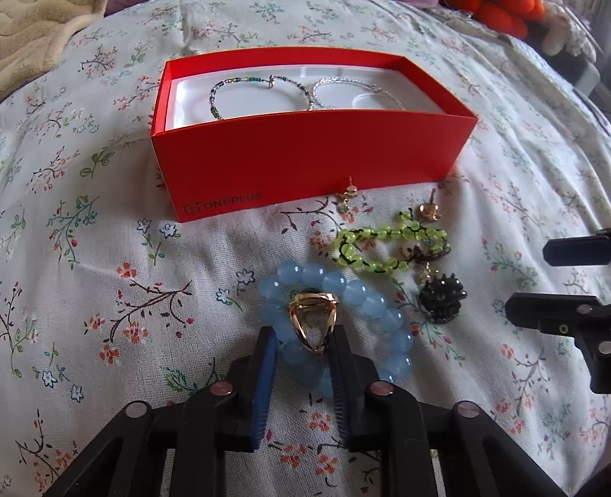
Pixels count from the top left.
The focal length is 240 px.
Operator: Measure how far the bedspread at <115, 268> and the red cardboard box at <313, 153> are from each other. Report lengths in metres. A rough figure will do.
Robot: approx 0.12 m
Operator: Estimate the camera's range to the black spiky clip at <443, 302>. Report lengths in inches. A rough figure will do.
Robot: Looks like 5 in.
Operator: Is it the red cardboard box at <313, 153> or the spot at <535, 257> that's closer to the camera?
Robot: The red cardboard box at <313, 153>, it seems.
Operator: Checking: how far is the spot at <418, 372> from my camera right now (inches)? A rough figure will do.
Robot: Somewhere near 5 in.
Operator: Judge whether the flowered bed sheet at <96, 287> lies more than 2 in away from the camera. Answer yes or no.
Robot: Yes.
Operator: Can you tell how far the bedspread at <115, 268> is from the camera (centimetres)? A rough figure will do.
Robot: 12 cm.
